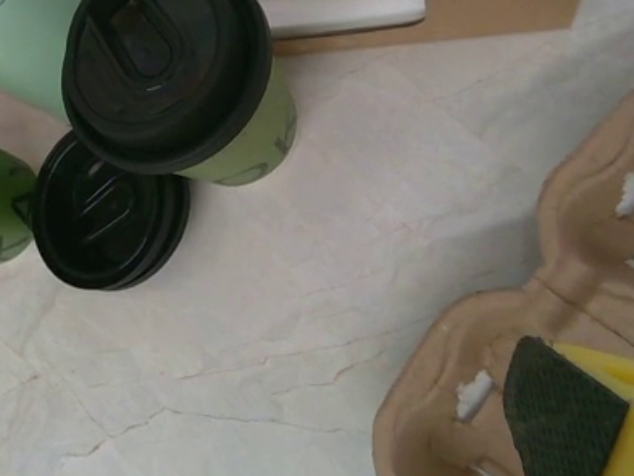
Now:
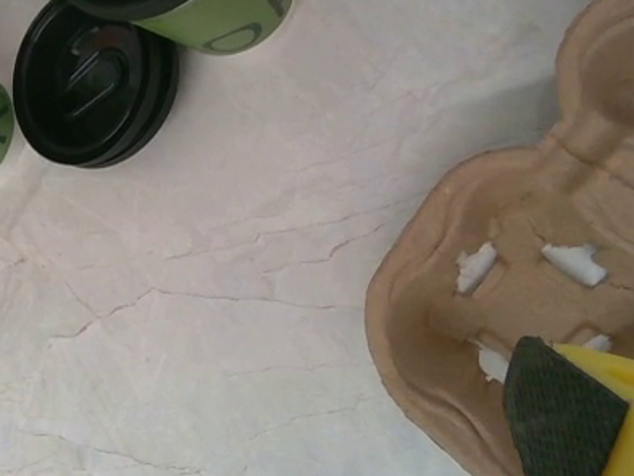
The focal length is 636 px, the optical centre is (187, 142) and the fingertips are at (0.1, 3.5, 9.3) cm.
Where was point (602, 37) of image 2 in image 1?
[576, 190]
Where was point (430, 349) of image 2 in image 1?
out of view
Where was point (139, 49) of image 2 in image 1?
[154, 181]
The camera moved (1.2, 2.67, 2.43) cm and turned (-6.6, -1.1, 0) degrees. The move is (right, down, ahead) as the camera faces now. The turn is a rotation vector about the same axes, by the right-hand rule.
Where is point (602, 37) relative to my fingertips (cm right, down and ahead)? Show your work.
Same point in image 1: (576, 190)
Lens distortion: small
Without the rotation = (576, 190) rotated by (6.6, 1.1, 0) degrees = (592, 117)
Parallax in y = 117 - 37 = 80 px
Pixels from centre = 117 - 142 = -25 px
Depth = (focal length * move down - pixels from centre * move ahead) / parallax = (636 * 2.67 - (-25) * 2.43) / 80 = (1698.12 - (-60.75)) / 80 = 1758.87 / 80 = 22.0 cm
Right of the camera: about 14.5 cm
Down from the camera: about -3.7 cm
Offset = (right, down, depth) - fingertips = (14.5, -3.7, 22.0) - (0.1, 3.5, 9.3) = (14.4, -7.2, 12.7) cm
Between the fingers? no
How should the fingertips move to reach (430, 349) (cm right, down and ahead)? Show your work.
Same point in image 1: out of view, so can't triangulate
Depth: about 24.4 cm
Right of the camera = (x - centre x) * depth / focal length = (430 - 187) * 24.4 / 636 = 9.3 cm
Down from the camera = (y - centre y) * depth / focal length = (349 - 142) * 24.4 / 636 = 7.9 cm
Offset = (right, down, depth) - fingertips = (9.3, 7.9, 24.4) - (0.1, 3.5, 9.3) = (9.2, 4.4, 15.1) cm
Between the fingers? no
